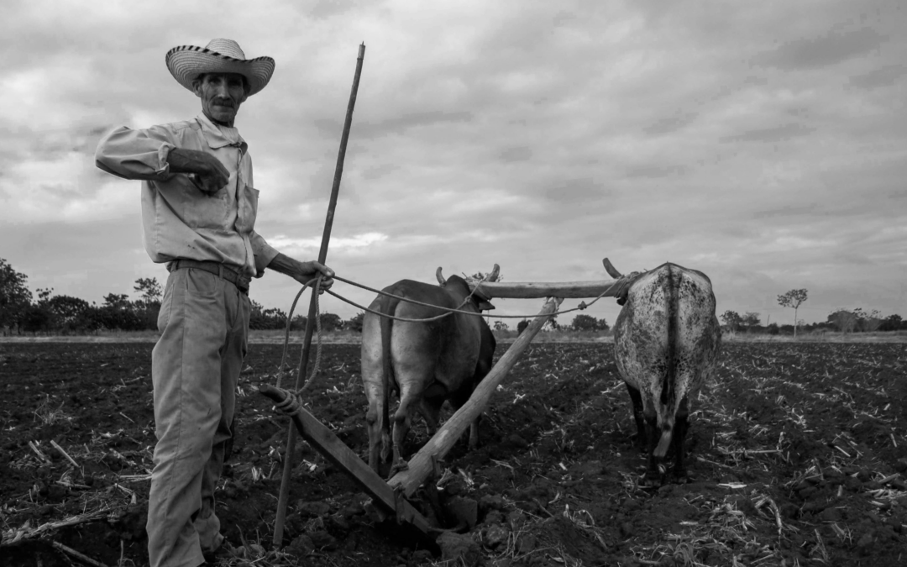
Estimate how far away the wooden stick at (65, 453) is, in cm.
542.6
